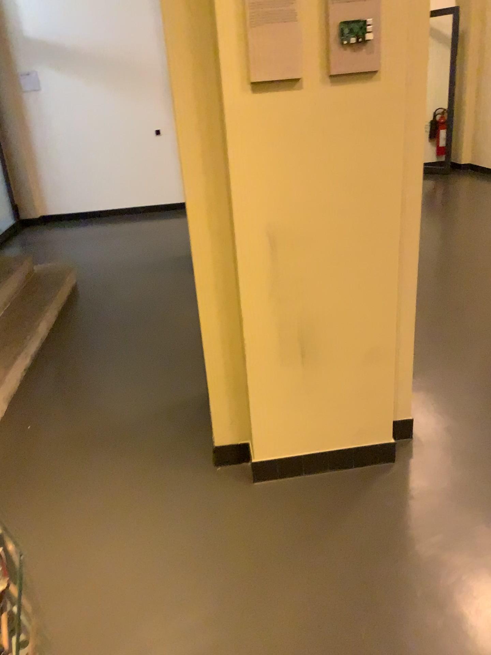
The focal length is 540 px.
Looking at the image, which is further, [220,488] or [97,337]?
[97,337]

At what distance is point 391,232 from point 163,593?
136 cm

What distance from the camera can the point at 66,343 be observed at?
3461 millimetres

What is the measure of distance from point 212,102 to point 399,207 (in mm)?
707

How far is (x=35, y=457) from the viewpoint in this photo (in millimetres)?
2359

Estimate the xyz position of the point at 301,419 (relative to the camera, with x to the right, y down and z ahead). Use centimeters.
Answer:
(21, 37, 202)

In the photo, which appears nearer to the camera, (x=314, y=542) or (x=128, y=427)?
(x=314, y=542)

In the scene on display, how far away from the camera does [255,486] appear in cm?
208

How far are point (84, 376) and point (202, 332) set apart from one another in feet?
4.21

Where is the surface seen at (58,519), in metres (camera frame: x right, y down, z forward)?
(-0.68, 0.73, 1.99)

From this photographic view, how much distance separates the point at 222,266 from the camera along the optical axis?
1872 millimetres

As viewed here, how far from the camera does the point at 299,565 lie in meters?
1.71

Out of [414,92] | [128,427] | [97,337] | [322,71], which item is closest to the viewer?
[322,71]

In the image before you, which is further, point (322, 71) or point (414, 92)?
point (414, 92)

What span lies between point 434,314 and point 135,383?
6.43 ft

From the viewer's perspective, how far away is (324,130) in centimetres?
164

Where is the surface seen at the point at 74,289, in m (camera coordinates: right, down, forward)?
(-1.36, -0.25, 4.34)

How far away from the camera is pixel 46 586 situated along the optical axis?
1.72m

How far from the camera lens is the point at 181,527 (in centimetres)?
191

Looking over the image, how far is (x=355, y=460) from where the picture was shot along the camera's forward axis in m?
2.14

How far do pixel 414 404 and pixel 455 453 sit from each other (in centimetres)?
44

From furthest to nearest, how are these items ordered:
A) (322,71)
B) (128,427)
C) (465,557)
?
(128,427) > (465,557) > (322,71)

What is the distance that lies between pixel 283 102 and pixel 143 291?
2.83 m
